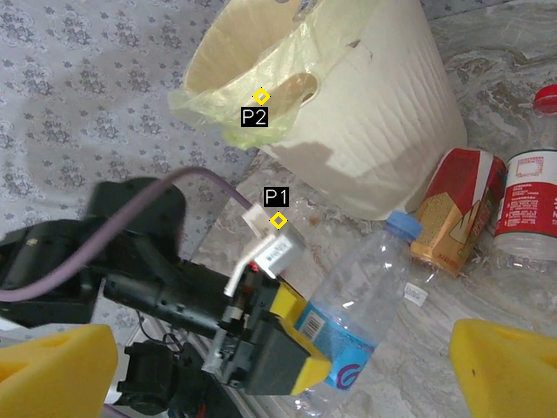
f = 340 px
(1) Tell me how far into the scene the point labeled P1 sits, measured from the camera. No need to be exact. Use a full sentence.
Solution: The point labeled P1 appears at a camera distance of 25 inches.
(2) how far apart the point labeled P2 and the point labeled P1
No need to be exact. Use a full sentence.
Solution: The vector from the point labeled P2 to the point labeled P1 has a length of 15 inches.
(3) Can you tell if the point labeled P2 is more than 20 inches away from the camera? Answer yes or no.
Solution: no
